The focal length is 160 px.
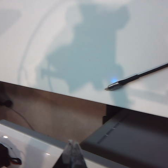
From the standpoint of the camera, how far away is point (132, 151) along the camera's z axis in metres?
0.489

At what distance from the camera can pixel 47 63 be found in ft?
0.929

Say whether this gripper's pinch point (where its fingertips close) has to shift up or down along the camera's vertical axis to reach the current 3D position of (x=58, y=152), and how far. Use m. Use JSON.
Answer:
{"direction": "down", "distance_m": 0.105}

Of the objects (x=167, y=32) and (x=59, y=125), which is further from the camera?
(x=59, y=125)

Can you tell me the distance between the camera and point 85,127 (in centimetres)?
127.7

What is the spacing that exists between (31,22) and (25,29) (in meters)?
0.020

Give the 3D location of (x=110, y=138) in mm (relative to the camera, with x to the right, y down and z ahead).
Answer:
(93, 193, 560)

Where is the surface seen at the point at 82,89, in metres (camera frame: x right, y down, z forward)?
(-0.002, 0.009, 0.258)

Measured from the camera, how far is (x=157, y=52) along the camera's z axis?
7.46 inches

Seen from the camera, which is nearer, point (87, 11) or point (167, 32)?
point (167, 32)

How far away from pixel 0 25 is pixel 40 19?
10.9cm

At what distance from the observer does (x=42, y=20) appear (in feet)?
0.875

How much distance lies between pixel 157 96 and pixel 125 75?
0.049 meters

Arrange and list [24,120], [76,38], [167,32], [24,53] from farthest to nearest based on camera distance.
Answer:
[24,120], [24,53], [76,38], [167,32]

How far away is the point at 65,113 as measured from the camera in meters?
1.359

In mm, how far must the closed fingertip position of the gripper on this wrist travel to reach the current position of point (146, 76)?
145

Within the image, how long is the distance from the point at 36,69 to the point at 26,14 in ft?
0.313

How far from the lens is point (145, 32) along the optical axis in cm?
19.1

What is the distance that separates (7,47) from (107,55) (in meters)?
0.217

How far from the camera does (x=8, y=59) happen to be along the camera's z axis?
334mm

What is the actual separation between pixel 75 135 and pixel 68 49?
120.3cm

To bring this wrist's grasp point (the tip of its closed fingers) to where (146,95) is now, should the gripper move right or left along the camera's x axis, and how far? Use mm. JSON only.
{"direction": "right", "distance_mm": 89}

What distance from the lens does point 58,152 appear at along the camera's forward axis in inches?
13.20

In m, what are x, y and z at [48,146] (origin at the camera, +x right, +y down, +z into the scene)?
(-0.078, 0.135, 0.350)

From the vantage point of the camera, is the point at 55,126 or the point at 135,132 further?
the point at 55,126

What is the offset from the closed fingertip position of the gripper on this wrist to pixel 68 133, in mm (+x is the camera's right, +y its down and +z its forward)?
(-125, 393, 1290)

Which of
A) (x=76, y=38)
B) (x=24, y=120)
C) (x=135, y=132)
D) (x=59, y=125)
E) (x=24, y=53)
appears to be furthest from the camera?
(x=24, y=120)
